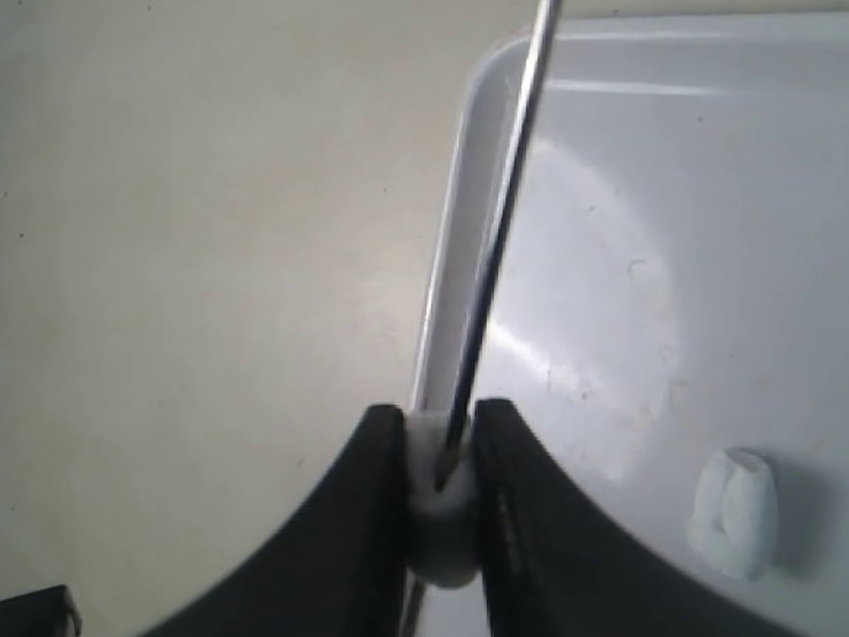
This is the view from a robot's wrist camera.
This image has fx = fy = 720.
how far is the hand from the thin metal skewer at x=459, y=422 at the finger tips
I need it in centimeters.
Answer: about 1.4 cm
